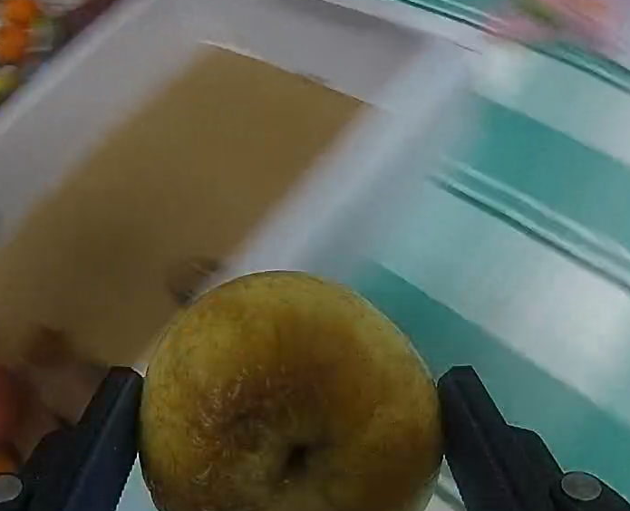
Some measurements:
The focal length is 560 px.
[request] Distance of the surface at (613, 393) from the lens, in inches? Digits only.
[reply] 11.8
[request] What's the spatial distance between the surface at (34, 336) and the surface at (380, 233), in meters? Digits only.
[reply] 0.280
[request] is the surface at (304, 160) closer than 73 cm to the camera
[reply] Yes
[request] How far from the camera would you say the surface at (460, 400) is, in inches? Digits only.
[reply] 3.9
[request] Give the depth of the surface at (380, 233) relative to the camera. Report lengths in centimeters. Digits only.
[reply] 39.2
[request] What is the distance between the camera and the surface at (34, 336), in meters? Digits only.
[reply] 0.402
